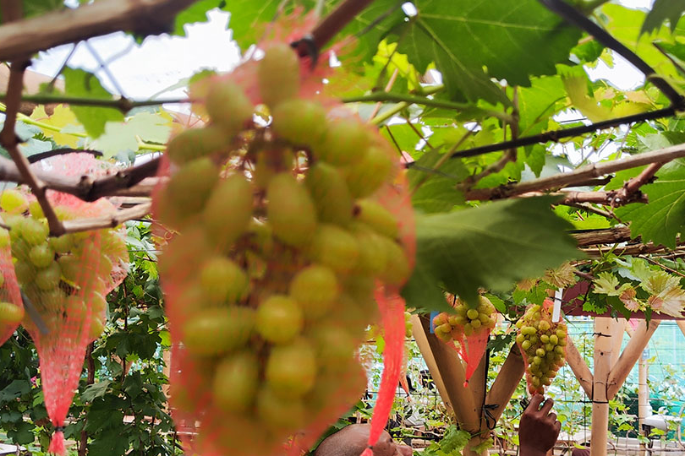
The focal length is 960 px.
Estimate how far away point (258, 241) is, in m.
0.457
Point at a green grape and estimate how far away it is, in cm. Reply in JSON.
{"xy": [228, 210], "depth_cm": 44.4}
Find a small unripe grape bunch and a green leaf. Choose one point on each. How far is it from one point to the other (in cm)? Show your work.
Small unripe grape bunch: pixel (274, 252), depth ≈ 45.8 cm
Green leaf: pixel (485, 248), depth ≈ 55.8 cm
Gap in the image plane ≈ 12.4 cm
Depth gap = 55.8 - 45.8 = 10.0 cm
Distance = √(gap in the image plane² + depth gap²) = √(12.4² + 10.0²) = 15.9 cm
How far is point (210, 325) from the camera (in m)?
0.448
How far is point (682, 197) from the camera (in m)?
0.876
